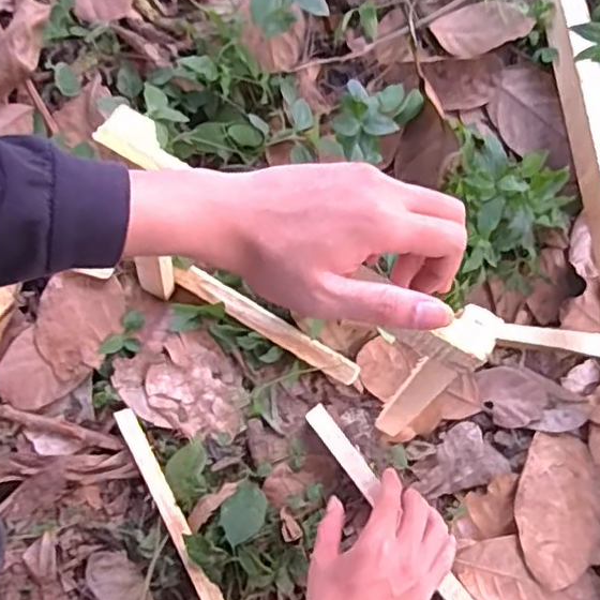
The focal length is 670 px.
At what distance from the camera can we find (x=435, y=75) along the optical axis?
0.651m

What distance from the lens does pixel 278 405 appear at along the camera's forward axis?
2.033 feet

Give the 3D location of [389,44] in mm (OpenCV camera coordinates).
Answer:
(90, -249, 658)

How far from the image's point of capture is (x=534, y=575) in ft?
1.838

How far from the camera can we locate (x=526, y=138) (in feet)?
2.096

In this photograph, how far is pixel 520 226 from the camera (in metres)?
0.576

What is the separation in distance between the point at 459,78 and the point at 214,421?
40.0 centimetres

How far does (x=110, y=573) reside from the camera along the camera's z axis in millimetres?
544

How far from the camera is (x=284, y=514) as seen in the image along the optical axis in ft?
1.875

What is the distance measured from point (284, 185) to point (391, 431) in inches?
12.33

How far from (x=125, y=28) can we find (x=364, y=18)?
0.230 m

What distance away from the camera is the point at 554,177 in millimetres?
561

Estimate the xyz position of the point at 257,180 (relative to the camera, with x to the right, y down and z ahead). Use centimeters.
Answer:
(-2.1, -6.3, 36.1)

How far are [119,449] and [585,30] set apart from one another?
0.533 meters

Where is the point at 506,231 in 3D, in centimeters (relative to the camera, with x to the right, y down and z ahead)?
(18.4, -5.9, 58.3)

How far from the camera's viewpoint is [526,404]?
2.005ft
